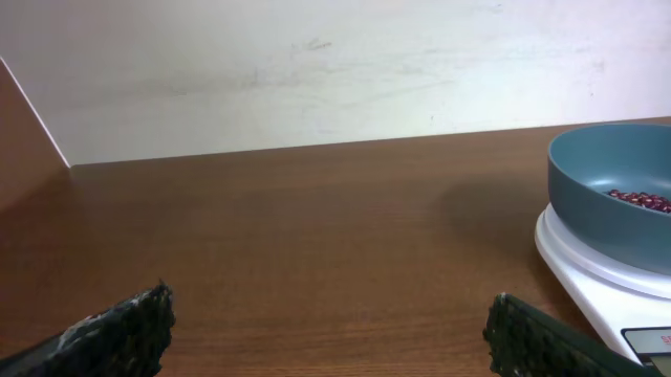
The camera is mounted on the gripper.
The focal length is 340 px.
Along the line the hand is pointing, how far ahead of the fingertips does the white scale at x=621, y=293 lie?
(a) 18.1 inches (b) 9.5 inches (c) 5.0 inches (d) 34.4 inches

c

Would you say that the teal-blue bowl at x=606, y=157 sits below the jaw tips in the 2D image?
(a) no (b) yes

a

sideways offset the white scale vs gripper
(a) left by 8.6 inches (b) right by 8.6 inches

b

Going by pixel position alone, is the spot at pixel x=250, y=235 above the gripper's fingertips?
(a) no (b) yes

b

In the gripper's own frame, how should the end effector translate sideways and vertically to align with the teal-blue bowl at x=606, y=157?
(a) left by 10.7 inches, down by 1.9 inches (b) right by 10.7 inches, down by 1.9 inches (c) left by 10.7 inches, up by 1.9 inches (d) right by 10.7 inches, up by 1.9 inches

b

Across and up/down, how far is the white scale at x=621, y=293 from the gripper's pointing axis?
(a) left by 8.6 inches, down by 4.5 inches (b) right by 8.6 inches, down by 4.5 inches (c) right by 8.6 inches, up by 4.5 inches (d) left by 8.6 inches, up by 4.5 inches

b

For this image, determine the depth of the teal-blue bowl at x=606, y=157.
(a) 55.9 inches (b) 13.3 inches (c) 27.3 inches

b

